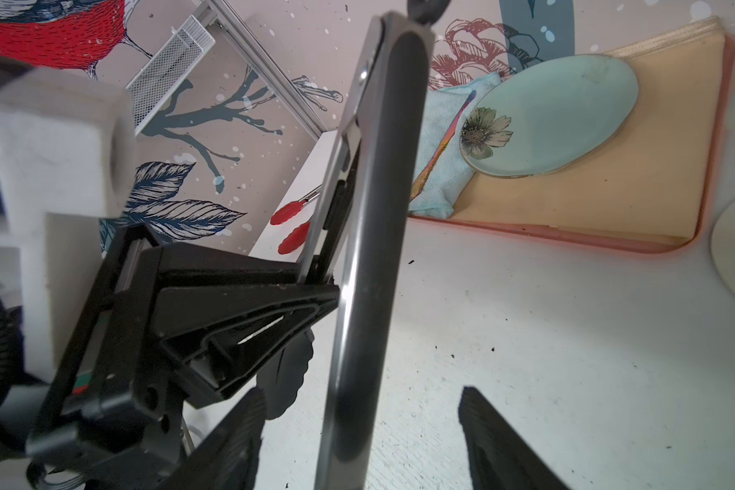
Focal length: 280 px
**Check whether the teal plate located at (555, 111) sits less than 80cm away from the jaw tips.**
yes

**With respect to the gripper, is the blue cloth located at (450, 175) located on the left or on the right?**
right

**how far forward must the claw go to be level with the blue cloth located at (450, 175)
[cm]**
36

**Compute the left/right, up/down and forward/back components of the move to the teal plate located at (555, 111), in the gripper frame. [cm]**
right 26 / up 7 / forward 34

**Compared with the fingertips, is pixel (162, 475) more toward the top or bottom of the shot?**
bottom

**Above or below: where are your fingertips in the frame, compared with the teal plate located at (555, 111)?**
below

